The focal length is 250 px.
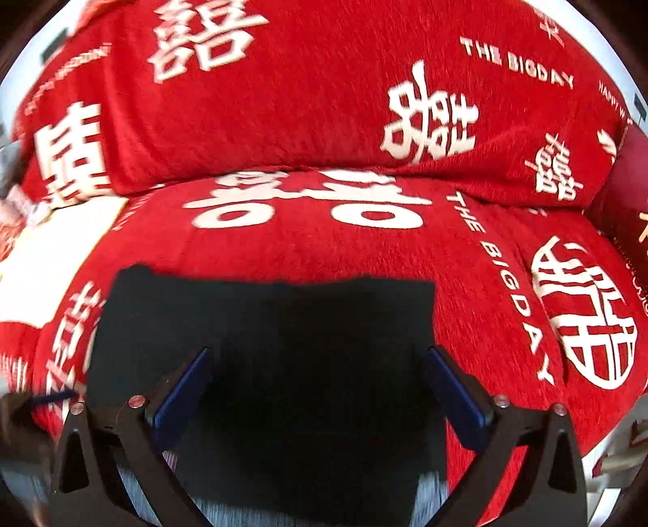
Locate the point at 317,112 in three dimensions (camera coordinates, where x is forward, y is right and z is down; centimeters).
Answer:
(32.8, -0.1, -25.5)

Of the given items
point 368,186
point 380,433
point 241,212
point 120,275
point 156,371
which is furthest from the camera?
point 368,186

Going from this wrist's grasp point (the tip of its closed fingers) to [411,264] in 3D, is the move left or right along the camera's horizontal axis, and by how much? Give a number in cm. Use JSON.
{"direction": "right", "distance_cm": 10.0}

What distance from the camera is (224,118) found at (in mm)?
333

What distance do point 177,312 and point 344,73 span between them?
38.5cm

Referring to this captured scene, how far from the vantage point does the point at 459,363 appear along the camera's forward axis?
18.1cm

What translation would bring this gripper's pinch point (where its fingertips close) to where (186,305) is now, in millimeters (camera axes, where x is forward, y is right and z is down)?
(31, -96, -16)

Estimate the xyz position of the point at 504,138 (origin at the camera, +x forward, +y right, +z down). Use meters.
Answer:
(0.301, 0.336, -0.250)

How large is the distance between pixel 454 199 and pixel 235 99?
1.317 ft

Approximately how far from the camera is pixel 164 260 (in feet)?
0.888

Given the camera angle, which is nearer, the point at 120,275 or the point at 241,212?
the point at 120,275

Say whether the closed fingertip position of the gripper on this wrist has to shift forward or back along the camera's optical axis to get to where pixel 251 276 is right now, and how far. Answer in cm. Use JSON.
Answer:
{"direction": "forward", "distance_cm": 11.9}

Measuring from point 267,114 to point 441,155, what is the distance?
299mm

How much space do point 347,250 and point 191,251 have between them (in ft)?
0.620

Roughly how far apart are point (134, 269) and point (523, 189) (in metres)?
0.608

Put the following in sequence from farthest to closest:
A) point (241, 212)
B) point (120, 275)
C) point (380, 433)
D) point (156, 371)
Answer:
point (241, 212), point (120, 275), point (156, 371), point (380, 433)

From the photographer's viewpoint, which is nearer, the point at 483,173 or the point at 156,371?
the point at 156,371

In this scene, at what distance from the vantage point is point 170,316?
156mm

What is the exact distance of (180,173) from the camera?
1.368ft

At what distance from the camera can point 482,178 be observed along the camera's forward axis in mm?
357

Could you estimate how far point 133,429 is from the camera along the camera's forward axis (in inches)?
1.91

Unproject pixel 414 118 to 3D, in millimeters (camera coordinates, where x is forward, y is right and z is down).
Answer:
(319, 156, -254)

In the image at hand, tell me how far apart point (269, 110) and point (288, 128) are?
0.145 feet

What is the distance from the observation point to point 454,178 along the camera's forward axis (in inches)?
14.92

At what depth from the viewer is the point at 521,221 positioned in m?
0.346

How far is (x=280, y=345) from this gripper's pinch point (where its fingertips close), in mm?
23

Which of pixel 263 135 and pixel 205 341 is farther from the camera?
pixel 263 135
